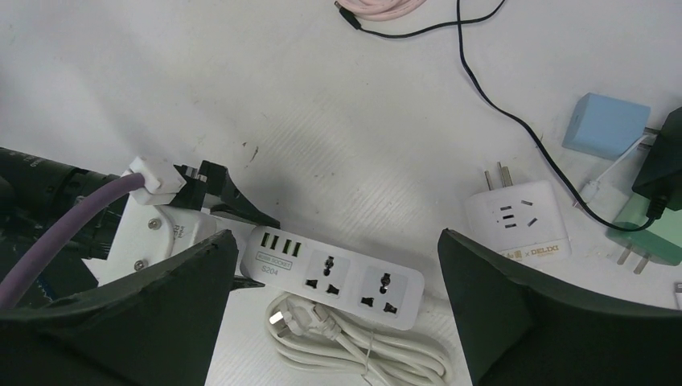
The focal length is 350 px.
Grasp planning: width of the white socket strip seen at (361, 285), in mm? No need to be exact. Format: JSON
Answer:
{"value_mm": 45}
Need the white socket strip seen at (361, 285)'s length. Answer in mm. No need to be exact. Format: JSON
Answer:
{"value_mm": 146}
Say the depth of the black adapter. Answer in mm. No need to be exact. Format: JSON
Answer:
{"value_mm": 235}
